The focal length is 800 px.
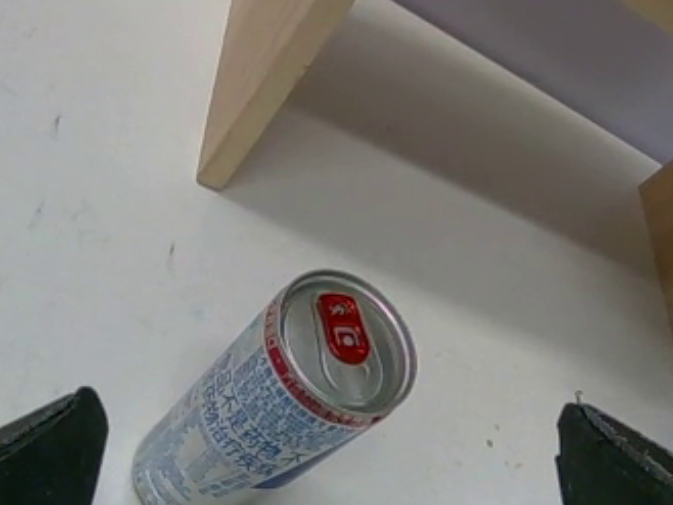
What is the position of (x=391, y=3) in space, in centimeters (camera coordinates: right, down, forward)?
(4.3, -19.1, 63.4)

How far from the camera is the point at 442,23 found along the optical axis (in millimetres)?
654

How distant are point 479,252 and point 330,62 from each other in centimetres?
16.3

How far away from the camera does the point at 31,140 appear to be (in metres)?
0.395

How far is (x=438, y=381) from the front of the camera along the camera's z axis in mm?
449

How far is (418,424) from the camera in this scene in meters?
0.424

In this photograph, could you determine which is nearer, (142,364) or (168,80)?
(142,364)

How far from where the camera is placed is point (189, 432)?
0.283 m

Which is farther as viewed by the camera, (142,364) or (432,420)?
(432,420)

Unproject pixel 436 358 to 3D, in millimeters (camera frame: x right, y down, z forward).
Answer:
(58, 62, 457)

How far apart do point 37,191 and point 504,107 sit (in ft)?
1.275

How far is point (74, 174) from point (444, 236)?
0.235m

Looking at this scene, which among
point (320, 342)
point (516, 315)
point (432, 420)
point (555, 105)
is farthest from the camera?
point (555, 105)

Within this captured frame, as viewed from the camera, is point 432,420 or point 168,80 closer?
point 432,420

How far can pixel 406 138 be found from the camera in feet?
1.814

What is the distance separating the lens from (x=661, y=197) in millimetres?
672

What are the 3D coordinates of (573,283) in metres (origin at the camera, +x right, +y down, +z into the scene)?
(0.170, 0.022, 0.569)

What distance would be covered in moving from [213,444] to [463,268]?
27.6cm

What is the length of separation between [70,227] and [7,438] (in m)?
0.274

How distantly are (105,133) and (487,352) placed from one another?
25.1 centimetres

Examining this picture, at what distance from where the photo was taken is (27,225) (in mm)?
368

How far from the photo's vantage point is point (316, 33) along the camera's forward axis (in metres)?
0.361

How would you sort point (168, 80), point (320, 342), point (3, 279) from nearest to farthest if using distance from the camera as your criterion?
point (320, 342), point (3, 279), point (168, 80)
